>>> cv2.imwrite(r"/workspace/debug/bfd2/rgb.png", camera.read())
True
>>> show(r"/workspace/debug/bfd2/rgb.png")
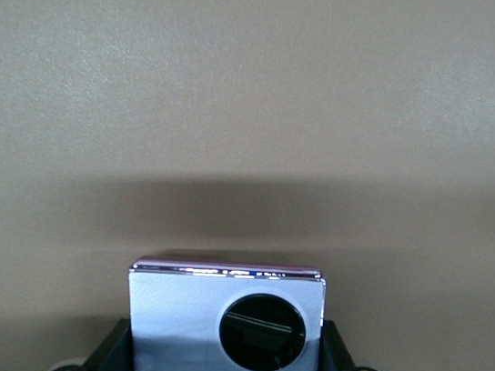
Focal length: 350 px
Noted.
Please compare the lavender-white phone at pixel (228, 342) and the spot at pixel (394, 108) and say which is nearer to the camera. The lavender-white phone at pixel (228, 342)
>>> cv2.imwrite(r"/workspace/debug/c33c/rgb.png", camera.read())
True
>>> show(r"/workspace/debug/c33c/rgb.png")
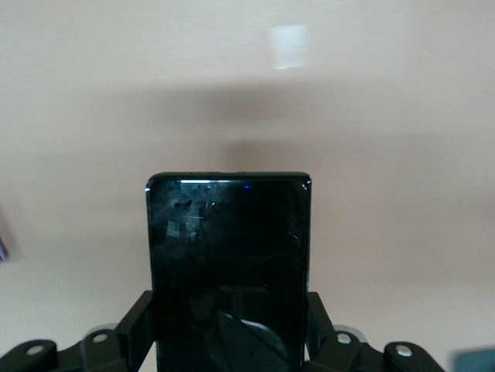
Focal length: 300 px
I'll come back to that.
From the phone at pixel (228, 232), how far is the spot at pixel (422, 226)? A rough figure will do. 252 mm
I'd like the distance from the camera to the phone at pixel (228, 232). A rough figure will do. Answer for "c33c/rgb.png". 128 mm
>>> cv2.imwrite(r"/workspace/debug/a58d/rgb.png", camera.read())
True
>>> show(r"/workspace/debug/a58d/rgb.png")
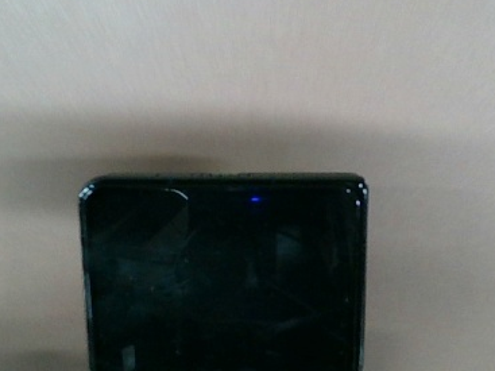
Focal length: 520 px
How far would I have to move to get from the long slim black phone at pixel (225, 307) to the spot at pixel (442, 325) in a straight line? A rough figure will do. 103 mm
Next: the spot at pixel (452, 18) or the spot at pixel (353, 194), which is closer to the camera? The spot at pixel (353, 194)
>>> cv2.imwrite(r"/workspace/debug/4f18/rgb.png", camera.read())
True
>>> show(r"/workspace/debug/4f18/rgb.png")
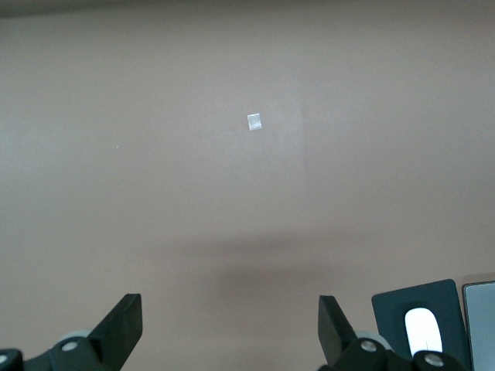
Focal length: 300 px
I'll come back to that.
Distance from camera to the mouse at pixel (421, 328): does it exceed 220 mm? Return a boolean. True
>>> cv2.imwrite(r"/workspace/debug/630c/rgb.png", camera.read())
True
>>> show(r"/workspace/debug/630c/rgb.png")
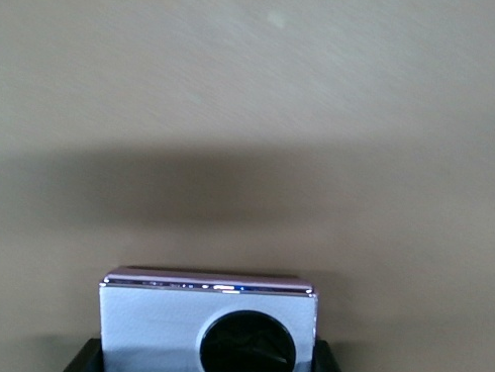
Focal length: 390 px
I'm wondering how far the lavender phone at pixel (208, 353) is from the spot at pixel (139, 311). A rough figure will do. 27 mm
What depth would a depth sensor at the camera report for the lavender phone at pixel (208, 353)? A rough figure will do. 128 mm
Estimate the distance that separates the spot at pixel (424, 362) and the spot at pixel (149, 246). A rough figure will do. 111 mm
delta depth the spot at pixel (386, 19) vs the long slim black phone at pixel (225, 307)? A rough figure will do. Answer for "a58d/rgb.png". 33 mm
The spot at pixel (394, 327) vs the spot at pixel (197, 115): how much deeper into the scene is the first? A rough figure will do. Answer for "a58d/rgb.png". 28 mm
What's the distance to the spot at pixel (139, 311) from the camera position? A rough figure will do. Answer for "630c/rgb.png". 128 mm
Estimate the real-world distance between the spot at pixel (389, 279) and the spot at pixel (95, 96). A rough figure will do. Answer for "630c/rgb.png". 119 mm
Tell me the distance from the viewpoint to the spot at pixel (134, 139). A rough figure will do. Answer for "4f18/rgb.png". 592 mm
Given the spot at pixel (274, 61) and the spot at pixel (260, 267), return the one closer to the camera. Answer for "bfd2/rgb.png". The spot at pixel (260, 267)
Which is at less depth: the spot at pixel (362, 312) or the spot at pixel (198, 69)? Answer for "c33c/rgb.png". The spot at pixel (198, 69)
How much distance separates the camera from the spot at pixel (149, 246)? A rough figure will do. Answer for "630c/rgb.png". 137 mm
